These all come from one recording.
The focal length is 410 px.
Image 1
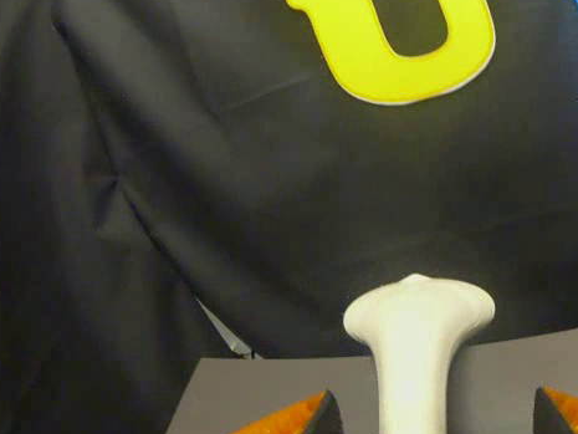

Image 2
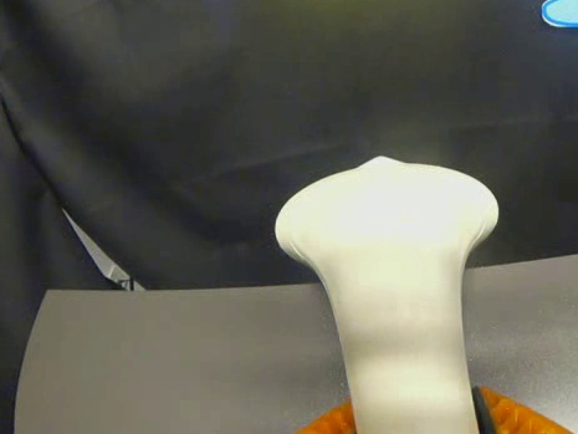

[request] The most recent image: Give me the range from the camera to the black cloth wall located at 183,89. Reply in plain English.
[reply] Depth: 57.4 cm.
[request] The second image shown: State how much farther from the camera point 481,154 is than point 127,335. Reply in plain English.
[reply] By about 35.0 cm.
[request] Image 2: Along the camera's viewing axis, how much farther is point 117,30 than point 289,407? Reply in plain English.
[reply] Roughly 33.0 cm farther from the camera.
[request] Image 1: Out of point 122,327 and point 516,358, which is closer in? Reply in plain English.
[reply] Point 516,358, it seems.
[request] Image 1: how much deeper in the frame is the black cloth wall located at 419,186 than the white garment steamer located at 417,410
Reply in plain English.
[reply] Something like 46.2 cm.
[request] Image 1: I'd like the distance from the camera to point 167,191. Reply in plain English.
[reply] 78.0 cm.
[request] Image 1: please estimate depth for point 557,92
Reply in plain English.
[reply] Approximately 51.3 cm.
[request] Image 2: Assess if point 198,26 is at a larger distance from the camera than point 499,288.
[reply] Yes.
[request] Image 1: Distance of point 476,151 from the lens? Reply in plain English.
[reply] That's 60.6 cm.
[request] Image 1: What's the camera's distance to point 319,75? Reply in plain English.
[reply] It's roughly 64.0 cm from the lens.
